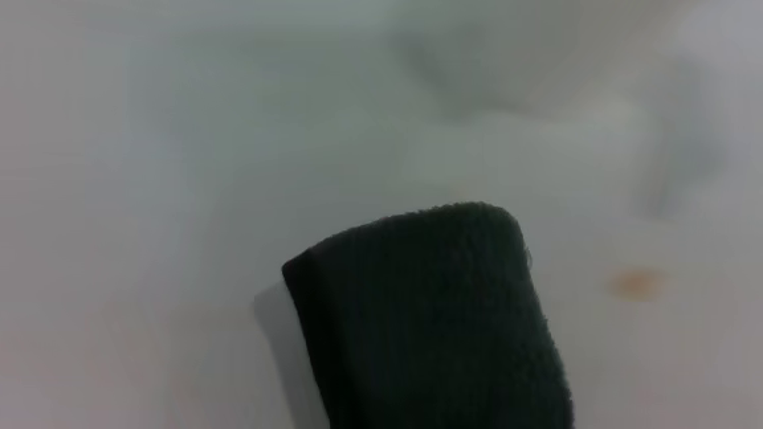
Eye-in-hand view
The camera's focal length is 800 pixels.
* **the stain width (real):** 1.0 centimetres.
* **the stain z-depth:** 24.3 centimetres.
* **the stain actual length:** 1.6 centimetres.
